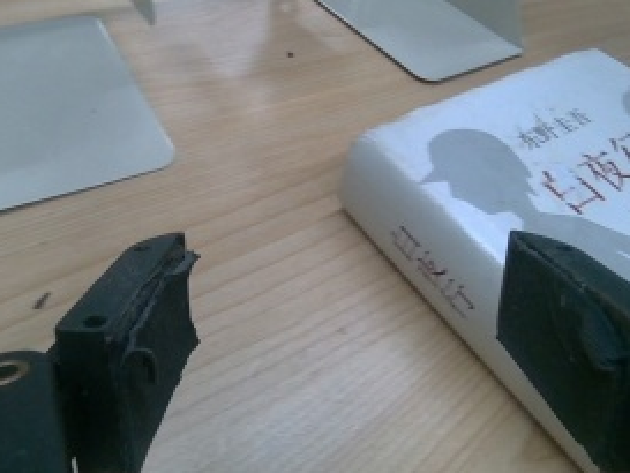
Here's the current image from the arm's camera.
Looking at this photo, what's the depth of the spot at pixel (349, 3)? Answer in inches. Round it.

approximately 13 inches

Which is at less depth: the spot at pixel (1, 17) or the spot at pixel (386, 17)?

the spot at pixel (1, 17)

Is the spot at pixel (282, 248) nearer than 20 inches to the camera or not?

yes

